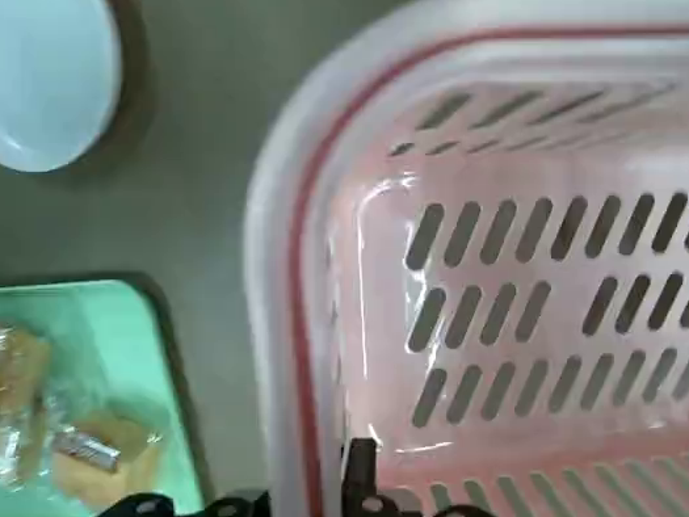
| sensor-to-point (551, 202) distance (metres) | 0.246 |
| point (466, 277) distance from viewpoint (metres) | 0.260 |
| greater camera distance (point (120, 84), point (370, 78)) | point (120, 84) |
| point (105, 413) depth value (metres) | 0.487 |
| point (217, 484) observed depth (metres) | 0.469 |
